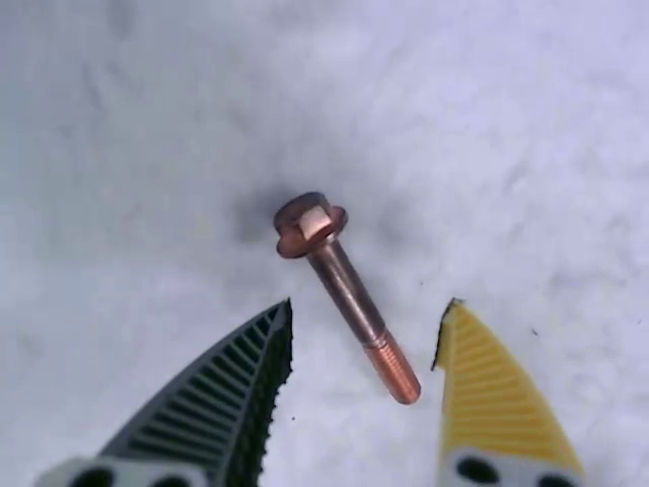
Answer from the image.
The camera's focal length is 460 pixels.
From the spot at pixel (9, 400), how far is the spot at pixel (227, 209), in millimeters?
79 mm
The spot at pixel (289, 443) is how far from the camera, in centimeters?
14.8 cm
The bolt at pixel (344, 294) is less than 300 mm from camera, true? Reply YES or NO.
YES
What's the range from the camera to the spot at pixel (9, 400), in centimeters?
12.4 cm
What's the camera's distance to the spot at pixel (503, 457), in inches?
3.0 in
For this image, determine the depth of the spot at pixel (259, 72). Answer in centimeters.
11.9 cm
